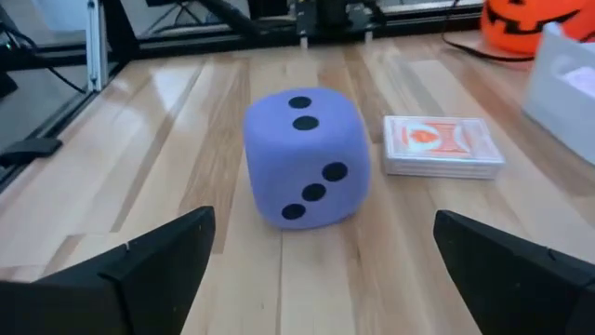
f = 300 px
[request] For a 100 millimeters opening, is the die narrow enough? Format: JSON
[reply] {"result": true}
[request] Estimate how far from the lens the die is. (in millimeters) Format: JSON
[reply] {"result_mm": 191}
